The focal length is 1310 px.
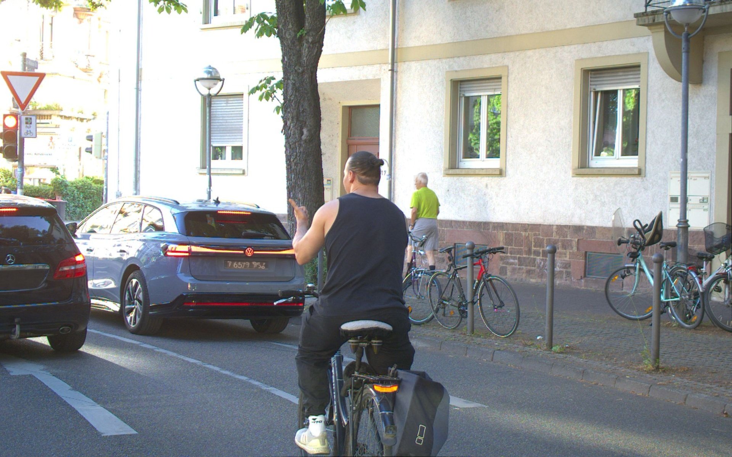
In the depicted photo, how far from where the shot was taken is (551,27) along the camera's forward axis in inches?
825

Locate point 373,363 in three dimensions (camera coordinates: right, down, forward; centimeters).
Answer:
(5, 63, 595)

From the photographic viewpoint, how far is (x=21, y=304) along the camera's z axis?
1167cm

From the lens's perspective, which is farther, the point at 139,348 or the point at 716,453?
the point at 139,348

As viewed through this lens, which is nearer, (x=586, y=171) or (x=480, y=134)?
(x=586, y=171)

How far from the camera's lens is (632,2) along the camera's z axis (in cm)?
1953

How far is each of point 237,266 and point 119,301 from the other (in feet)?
5.95

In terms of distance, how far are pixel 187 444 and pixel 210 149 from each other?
19.6 m

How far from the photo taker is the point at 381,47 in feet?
79.1

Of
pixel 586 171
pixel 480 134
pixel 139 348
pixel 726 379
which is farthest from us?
pixel 480 134

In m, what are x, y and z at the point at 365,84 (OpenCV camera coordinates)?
(0.03, -2.60, 24.53)

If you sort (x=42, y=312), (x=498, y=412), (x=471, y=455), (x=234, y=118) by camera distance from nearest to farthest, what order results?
1. (x=471, y=455)
2. (x=498, y=412)
3. (x=42, y=312)
4. (x=234, y=118)

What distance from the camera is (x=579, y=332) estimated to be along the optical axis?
14632mm

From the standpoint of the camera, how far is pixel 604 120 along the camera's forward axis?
20.3 m

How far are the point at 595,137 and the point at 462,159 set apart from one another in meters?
3.04

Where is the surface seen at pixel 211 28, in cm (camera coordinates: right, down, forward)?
(-319, -407, 2733)

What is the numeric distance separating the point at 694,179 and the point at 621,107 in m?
2.44

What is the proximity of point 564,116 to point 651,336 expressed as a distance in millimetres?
7279

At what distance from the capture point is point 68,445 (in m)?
8.11

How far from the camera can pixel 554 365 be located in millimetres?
12164

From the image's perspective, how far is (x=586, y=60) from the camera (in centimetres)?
2034

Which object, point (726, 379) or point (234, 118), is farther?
point (234, 118)

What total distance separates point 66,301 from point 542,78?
11206 millimetres
